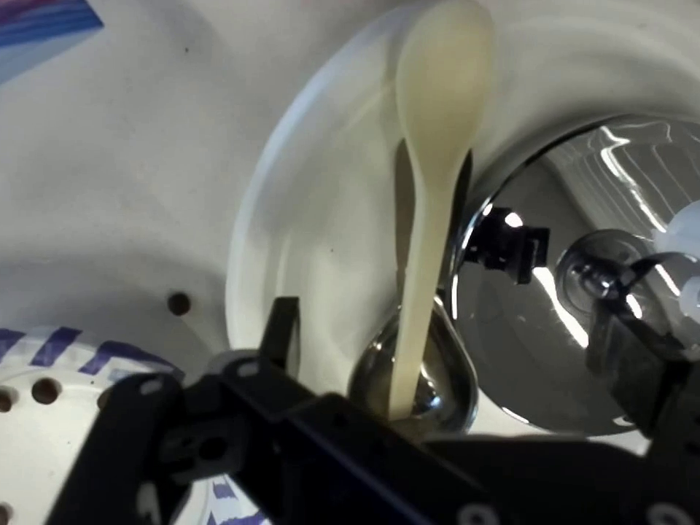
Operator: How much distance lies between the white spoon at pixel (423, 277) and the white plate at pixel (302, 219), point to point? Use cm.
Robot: Close to 4.5 cm.
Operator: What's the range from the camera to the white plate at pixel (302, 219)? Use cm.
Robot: About 17.5 cm from the camera.
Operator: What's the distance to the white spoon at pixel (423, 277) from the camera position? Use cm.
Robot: Around 18.2 cm.
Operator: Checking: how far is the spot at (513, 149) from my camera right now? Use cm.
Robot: Somewhere near 19.0 cm.
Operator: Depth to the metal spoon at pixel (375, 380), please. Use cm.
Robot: Estimated at 19.1 cm.
